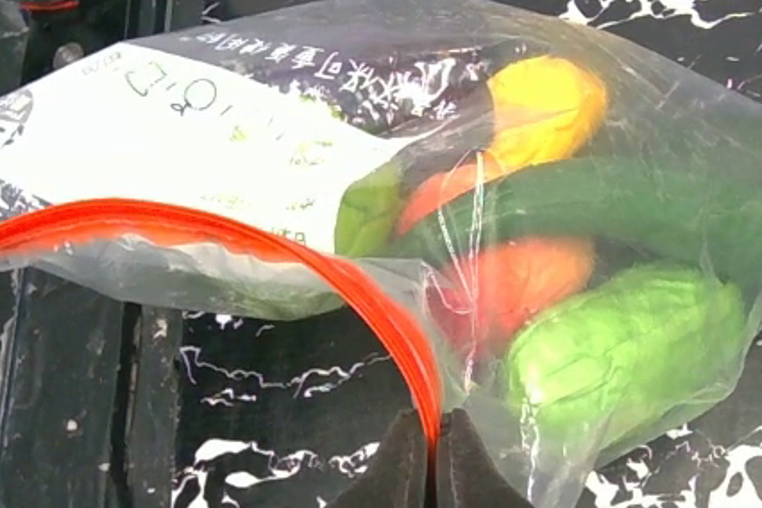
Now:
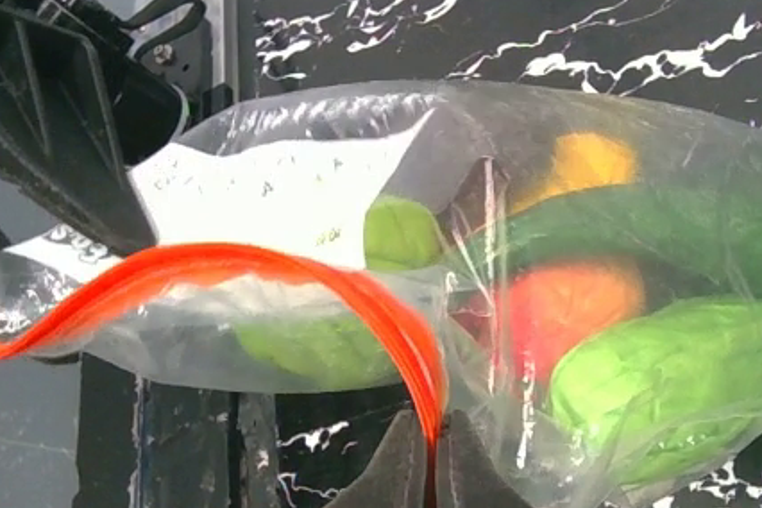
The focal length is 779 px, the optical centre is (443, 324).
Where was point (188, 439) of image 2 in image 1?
[77, 295]
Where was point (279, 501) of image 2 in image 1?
[176, 375]
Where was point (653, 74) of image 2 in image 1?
[642, 10]
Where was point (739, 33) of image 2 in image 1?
out of view
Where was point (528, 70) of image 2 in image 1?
out of view
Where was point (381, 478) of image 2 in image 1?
on the gripper
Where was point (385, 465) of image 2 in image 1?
on the gripper
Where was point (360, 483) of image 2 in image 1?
on the gripper
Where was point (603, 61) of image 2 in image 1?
out of view
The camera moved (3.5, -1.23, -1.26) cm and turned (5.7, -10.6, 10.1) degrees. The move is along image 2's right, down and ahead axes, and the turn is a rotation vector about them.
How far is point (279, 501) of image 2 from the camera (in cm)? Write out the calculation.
Match in image 1: (176, 375)
Lens distortion: small
With the camera's turn undone = (176, 375) rotated by (-5.7, 10.6, -10.1) degrees = (345, 482)
Shift in x = 345 - 279 = 66 px
Pixels from centre = 345 - 443 = -98 px
Depth = (focal length × move right - pixels from centre × move ahead) / shift = (779 × 3.5 - (-98) × (-1.26)) / 66 = (2726.5 - 123.48) / 66 = 2603.02 / 66 = 39.4 cm
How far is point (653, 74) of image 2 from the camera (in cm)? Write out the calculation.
Match in image 1: (642, 10)
Lens distortion: small
With the camera's turn undone = (642, 10) rotated by (-5.7, 10.6, -10.1) degrees = (739, 38)
Shift in x = 739 - 653 = 86 px
Pixels from centre = 739 - 443 = 296 px
Depth = (focal length × move right - pixels from centre × move ahead) / shift = (779 × 3.5 - 296 × (-1.26)) / 86 = (2726.5 - (-372.96)) / 86 = 3099.46 / 86 = 36.0 cm
